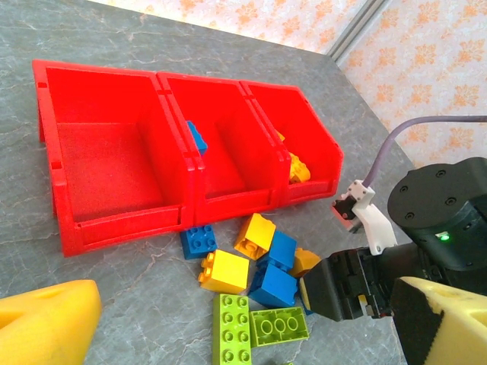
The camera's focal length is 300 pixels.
As seen in the photo, from the blue brick at (198, 241) the gripper is off to the right.
Looking at the image, the blue brick at (198, 241) is positioned relative to the studs-up green brick at (230, 308) in this vertical direction: up.
Best lateral move for the gripper to clear the studs-up green brick at (230, 308): right.
